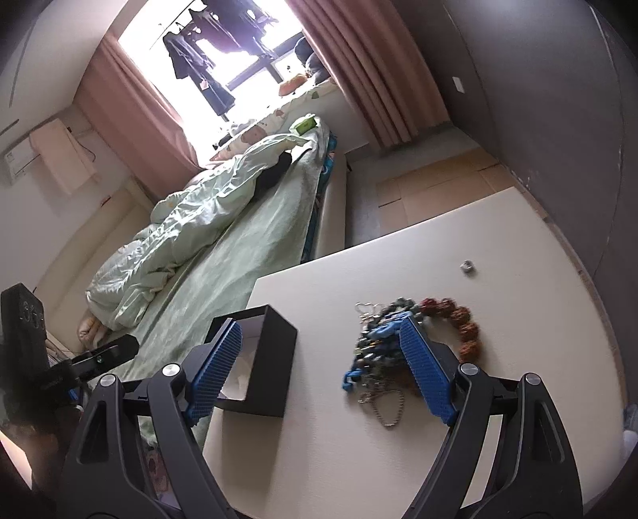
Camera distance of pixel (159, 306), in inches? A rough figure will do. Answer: Roughly 27 in.
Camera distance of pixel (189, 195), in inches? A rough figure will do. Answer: Pixel (189, 195) sits about 48 in away.
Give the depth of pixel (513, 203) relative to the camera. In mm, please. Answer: 229 mm from the camera.
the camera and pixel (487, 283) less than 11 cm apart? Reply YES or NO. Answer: NO.
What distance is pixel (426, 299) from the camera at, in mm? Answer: Roughly 214 mm from the viewpoint.
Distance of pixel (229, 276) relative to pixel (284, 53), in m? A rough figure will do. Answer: 2.59 m or so.
